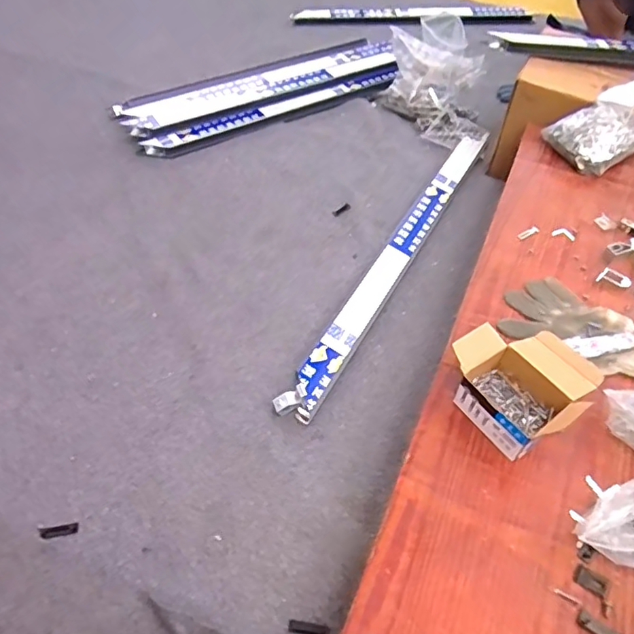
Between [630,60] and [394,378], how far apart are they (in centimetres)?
93.8

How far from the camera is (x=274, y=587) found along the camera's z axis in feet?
2.359

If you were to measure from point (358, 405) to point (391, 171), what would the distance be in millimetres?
668

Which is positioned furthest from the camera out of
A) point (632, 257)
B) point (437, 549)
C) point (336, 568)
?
point (632, 257)

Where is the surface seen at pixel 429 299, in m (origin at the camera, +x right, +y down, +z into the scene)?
(0.225, -0.035, 1.068)

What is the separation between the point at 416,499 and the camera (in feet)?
2.081

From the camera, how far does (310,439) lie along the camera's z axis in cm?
86.7

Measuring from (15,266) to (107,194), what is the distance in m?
0.252

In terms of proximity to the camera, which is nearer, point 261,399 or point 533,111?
point 261,399

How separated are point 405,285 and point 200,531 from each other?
593 mm

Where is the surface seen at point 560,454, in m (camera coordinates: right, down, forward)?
(0.309, 0.174, 0.674)

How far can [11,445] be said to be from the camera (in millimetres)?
860

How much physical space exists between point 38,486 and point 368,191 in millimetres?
889

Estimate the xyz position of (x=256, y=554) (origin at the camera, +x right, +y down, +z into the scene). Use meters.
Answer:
(-0.082, 0.325, 0.735)

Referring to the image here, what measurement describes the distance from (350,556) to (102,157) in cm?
109.6

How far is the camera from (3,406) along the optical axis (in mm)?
898

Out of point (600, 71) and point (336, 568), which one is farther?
point (600, 71)

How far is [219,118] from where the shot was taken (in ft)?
4.596

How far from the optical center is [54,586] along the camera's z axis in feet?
2.360

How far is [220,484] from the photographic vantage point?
2.691ft

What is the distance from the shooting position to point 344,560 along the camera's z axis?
741 mm

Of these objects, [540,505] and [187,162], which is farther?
[187,162]

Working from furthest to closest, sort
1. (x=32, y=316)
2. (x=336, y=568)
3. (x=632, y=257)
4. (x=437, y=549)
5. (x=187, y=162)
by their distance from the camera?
(x=187, y=162) → (x=32, y=316) → (x=632, y=257) → (x=336, y=568) → (x=437, y=549)
